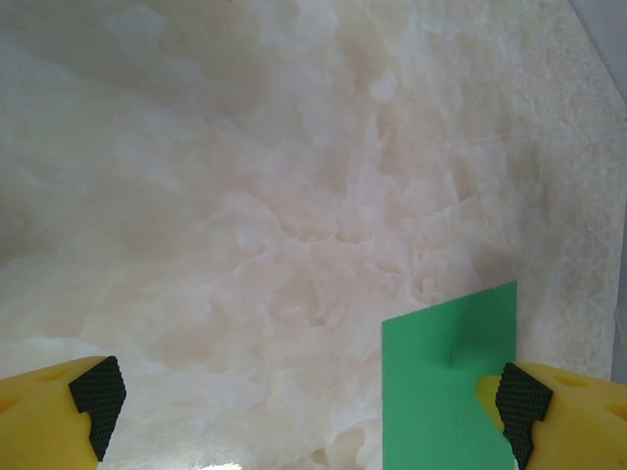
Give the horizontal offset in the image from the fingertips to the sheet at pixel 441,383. Roughly 9.2 centimetres right for the sheet at pixel 441,383.
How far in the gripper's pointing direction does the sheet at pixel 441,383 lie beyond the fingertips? The sheet at pixel 441,383: 12.8 centimetres.
